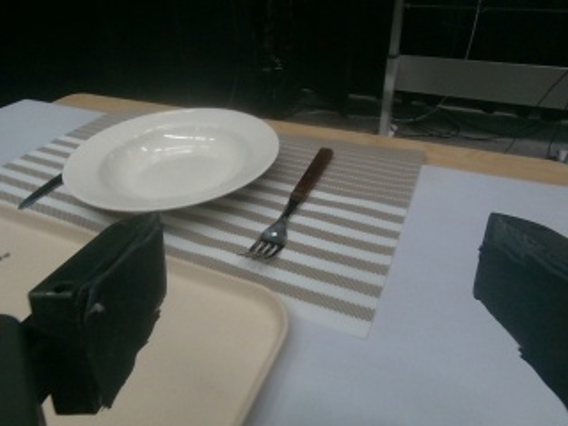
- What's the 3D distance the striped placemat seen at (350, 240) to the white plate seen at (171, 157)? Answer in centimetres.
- About 23.4 centimetres apart.
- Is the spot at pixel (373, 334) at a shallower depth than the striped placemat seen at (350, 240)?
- Yes
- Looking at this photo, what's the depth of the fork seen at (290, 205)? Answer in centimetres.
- The depth is 36.1 centimetres.
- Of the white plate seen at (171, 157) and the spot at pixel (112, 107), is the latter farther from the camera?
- Yes
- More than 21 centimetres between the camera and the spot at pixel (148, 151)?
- Yes
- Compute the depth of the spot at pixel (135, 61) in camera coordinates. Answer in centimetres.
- 152.9 centimetres or so.
